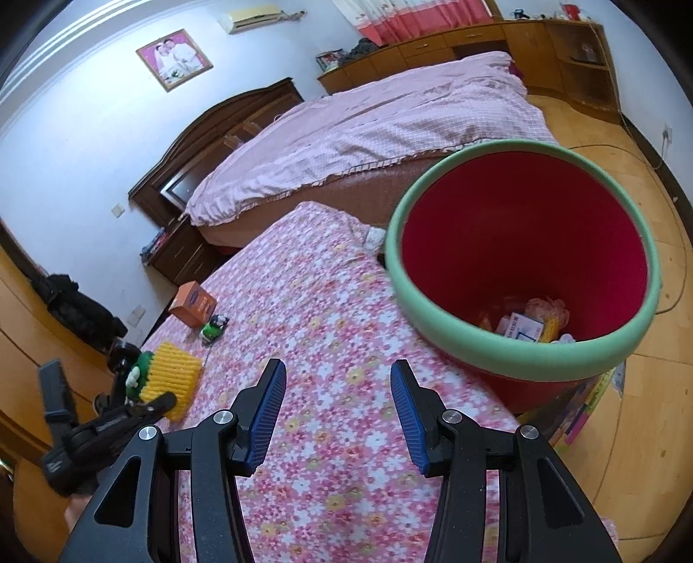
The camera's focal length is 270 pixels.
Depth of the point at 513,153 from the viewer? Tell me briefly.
Depth: 21.0 centimetres.
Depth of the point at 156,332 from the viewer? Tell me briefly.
Depth: 44.3 centimetres.
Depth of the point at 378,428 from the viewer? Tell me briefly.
Depth: 14.7 centimetres.
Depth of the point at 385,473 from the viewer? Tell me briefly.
Depth: 12.6 centimetres.
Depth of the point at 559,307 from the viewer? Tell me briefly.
Depth: 28.4 centimetres.
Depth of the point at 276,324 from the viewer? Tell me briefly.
Depth: 25.7 centimetres.
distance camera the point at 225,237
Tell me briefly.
About 150.0 centimetres from the camera.
